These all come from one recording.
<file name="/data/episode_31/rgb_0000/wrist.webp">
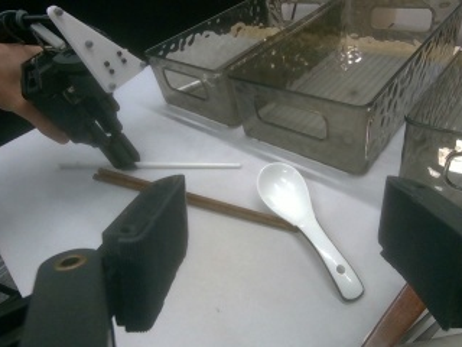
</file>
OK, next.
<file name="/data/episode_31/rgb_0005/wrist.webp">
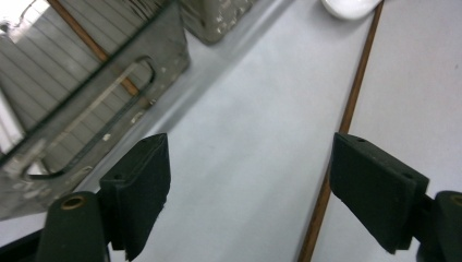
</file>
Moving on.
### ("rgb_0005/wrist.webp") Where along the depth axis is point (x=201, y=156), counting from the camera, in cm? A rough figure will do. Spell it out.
eighteen centimetres

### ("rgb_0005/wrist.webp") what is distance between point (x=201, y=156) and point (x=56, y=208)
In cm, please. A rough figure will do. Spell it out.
twelve centimetres

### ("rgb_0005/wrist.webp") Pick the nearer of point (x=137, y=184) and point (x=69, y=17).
point (x=137, y=184)

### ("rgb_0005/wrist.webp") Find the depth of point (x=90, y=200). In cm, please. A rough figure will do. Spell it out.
six centimetres

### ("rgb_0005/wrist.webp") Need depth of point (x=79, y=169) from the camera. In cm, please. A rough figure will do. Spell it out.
fifteen centimetres

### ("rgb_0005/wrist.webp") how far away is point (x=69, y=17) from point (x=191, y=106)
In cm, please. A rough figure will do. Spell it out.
twelve centimetres

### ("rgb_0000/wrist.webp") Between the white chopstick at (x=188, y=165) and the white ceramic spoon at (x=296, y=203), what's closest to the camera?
the white ceramic spoon

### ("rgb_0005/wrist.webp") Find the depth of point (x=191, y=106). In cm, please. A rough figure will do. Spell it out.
eighteen centimetres

